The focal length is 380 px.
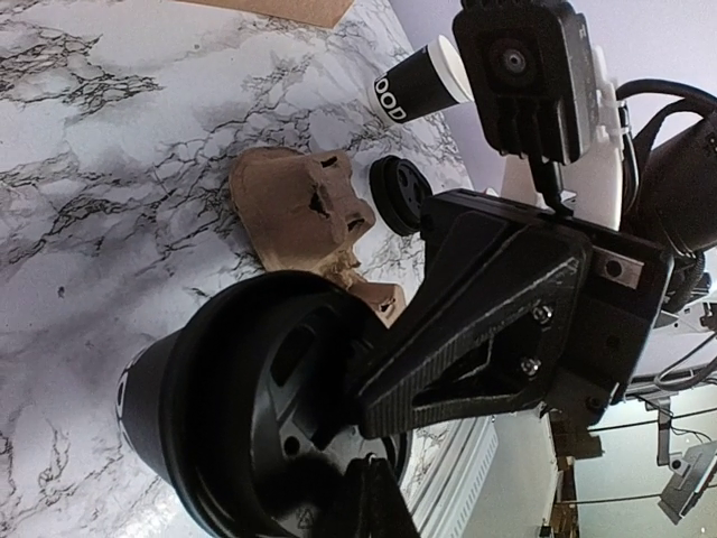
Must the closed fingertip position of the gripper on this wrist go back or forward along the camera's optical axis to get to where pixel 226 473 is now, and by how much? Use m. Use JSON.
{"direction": "back", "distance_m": 0.020}

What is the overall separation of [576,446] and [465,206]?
321.7 centimetres

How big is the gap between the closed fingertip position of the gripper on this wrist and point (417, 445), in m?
0.268

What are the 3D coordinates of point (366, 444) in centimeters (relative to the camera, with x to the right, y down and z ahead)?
(0.0, 5.0, 10.6)

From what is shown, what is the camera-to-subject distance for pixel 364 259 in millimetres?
336

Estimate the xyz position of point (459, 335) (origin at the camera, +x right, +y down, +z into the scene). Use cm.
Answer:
(2.4, 1.5, 9.5)

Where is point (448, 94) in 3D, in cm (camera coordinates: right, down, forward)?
(9.1, -19.9, 37.6)

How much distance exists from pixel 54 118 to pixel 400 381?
21.0cm

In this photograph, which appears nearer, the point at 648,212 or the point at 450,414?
the point at 450,414

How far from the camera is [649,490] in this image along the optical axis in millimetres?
2225

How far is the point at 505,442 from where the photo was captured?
53.5cm

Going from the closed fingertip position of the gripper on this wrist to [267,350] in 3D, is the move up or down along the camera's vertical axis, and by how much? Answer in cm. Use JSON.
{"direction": "up", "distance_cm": 3.7}

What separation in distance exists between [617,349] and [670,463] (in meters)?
0.924

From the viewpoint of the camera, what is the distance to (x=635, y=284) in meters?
0.103

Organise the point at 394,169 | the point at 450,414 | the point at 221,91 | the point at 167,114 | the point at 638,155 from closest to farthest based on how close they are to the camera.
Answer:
1. the point at 450,414
2. the point at 638,155
3. the point at 167,114
4. the point at 221,91
5. the point at 394,169

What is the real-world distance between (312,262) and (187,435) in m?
0.172

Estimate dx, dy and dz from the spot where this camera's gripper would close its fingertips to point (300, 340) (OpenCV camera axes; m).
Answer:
(-0.017, -0.037, 0.001)

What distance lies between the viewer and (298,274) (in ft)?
0.356

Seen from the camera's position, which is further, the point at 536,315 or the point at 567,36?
the point at 536,315

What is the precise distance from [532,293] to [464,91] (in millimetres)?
348

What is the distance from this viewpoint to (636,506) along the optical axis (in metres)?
2.306

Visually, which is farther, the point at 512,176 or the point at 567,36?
the point at 512,176

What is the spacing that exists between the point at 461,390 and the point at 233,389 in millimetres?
70

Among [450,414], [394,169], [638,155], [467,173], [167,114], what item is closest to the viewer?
[450,414]

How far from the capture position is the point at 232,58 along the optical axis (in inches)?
10.04

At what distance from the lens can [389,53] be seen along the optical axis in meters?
0.519

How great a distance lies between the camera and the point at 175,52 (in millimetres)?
211
